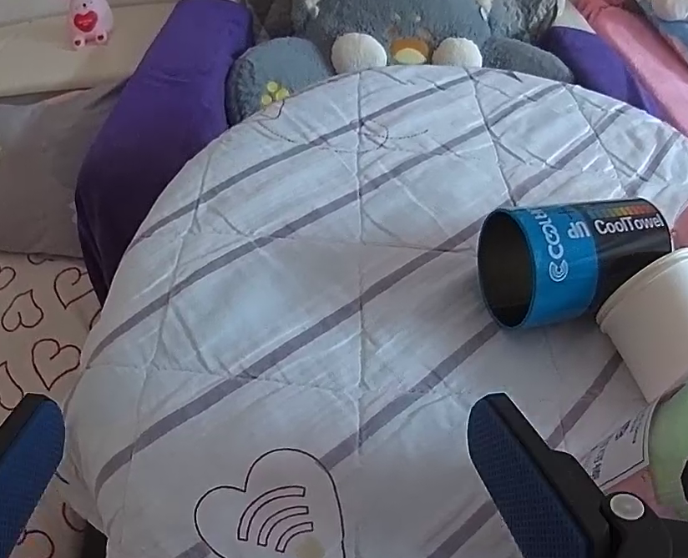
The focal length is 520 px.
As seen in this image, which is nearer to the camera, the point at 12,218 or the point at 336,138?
the point at 336,138

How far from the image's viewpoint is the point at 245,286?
0.288 meters

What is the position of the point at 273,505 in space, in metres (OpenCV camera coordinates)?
(-0.029, 0.102, 0.213)

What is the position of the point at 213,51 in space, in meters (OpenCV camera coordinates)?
(-0.212, -0.385, 0.788)

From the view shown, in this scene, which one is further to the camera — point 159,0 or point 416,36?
point 159,0

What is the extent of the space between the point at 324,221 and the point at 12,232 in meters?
0.765

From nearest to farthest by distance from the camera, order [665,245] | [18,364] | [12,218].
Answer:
[665,245] < [18,364] < [12,218]

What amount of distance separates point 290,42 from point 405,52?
0.205 metres

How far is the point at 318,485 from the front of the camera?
8.67 inches

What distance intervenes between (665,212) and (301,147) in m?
0.297

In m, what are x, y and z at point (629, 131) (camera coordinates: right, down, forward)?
(0.276, -0.133, 0.421)

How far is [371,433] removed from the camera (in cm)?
23.9

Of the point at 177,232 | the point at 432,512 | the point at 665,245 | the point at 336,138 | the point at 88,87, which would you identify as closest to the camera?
the point at 432,512

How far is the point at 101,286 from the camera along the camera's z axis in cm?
67.7

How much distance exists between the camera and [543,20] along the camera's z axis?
93.3 cm

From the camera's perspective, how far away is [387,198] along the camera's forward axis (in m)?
0.343

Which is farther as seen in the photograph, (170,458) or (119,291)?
(119,291)

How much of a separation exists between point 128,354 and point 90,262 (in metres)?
0.460

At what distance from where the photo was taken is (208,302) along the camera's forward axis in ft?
0.911

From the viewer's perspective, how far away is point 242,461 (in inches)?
8.82

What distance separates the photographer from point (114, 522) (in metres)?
0.208

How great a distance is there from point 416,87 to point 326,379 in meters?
0.292

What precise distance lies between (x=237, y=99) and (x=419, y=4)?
0.372 meters
